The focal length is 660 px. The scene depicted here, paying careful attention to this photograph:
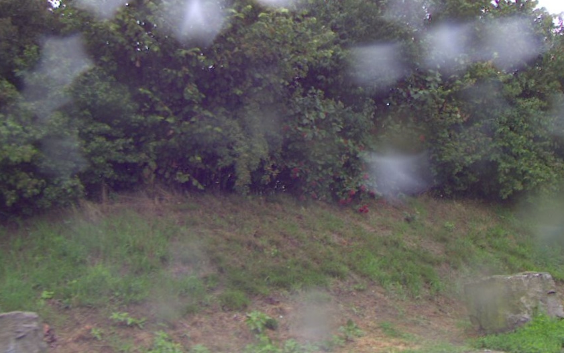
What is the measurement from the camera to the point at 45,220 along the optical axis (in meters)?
7.90

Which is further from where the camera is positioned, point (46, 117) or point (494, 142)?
point (494, 142)

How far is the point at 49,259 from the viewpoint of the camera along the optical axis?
23.8ft

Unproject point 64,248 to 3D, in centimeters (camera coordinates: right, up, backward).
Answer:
(-254, -81, -744)

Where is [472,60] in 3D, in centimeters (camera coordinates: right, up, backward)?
(319, 189, -1164)

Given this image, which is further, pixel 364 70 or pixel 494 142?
pixel 494 142

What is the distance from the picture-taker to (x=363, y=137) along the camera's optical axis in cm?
1117

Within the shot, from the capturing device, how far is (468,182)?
13359mm

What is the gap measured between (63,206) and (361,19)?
5955 millimetres

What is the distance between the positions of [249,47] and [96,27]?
6.67 feet

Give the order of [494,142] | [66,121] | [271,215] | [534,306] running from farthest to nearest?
[494,142] > [271,215] > [66,121] > [534,306]

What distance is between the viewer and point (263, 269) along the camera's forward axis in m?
8.23

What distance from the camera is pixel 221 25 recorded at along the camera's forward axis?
8859mm

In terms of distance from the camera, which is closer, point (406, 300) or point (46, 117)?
point (46, 117)

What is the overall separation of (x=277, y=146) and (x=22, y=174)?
398 centimetres

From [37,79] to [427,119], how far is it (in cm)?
663

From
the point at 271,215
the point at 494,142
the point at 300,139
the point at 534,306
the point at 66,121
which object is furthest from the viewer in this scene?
the point at 494,142

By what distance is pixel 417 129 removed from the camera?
1197 centimetres

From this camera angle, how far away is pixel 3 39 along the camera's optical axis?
8575mm

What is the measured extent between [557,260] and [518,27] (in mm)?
4243

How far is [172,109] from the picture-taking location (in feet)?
31.6

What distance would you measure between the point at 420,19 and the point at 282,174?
3885 mm

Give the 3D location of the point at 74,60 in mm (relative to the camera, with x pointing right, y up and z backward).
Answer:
(-2932, 1573, -9032)
